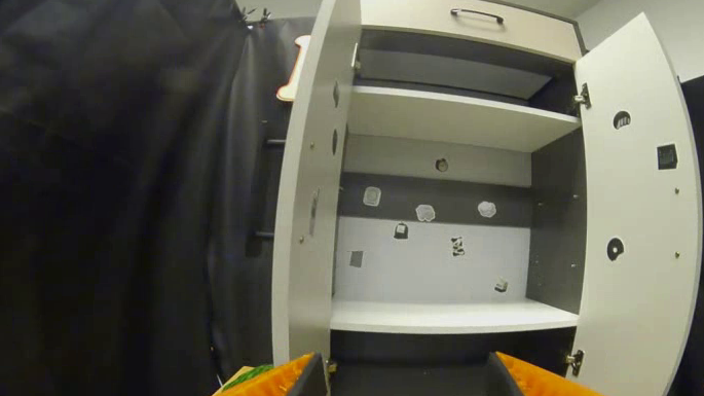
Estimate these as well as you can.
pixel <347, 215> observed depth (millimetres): 802
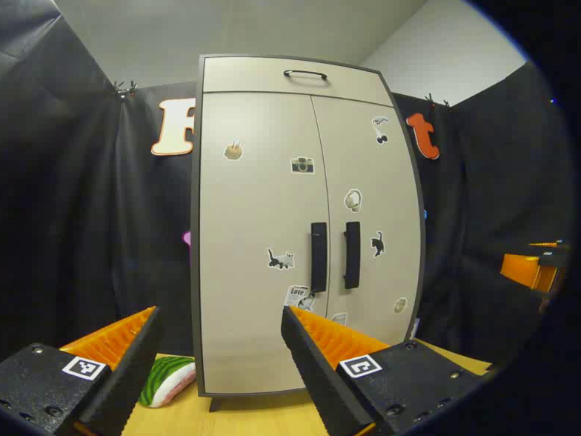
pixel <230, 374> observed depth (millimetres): 398
